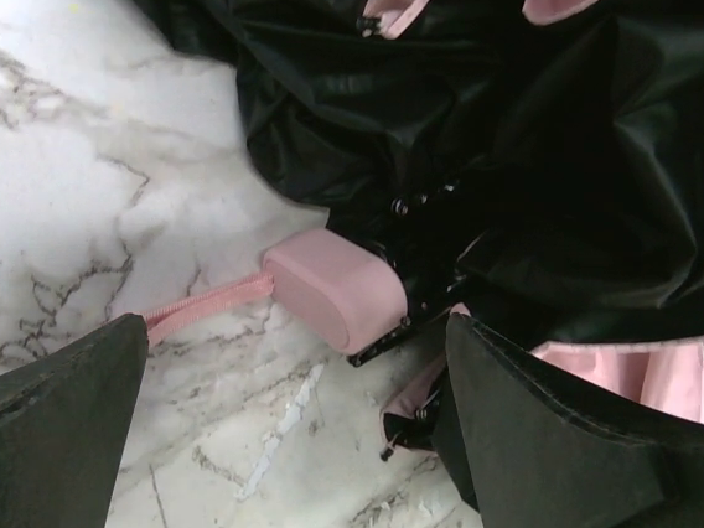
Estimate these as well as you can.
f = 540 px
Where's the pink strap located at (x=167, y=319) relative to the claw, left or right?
Left
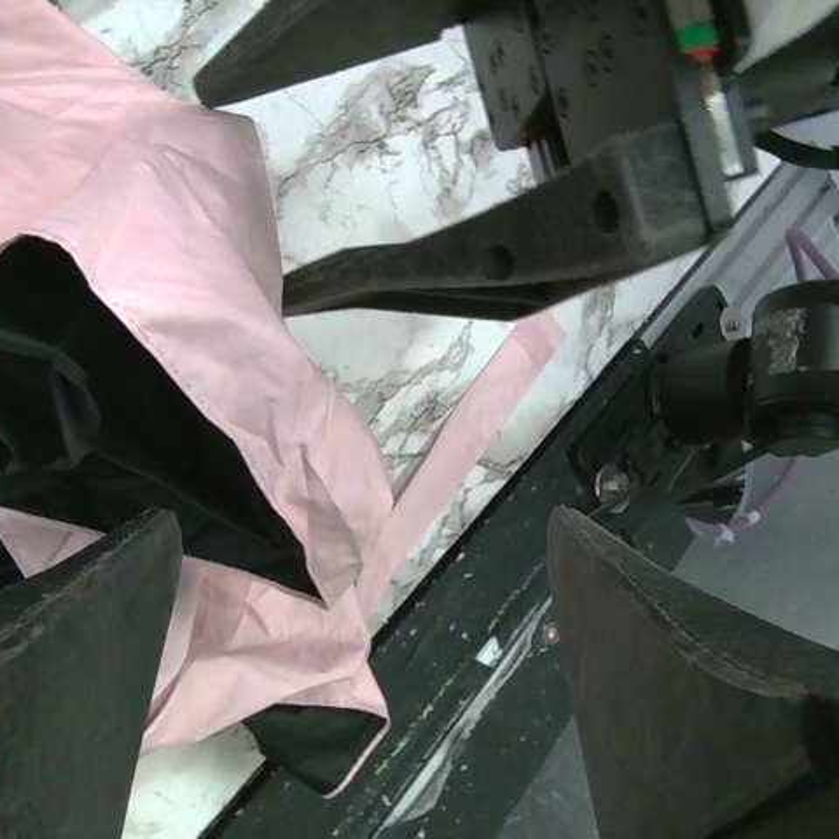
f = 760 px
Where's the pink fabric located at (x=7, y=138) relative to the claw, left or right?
Left
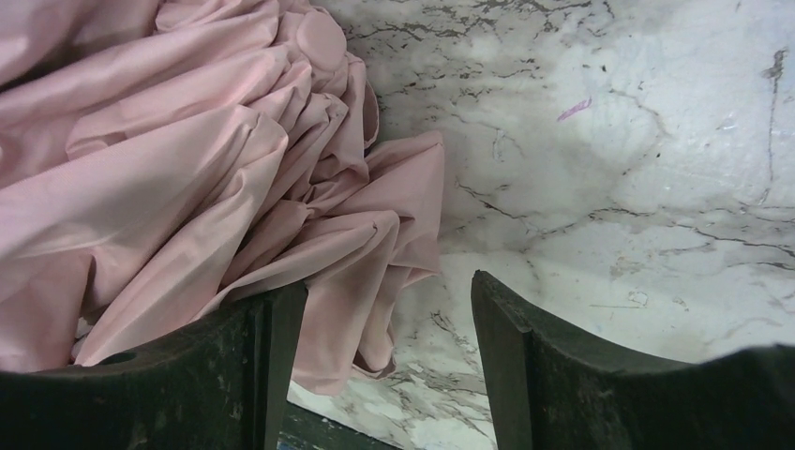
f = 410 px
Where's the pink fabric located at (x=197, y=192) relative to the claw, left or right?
Left
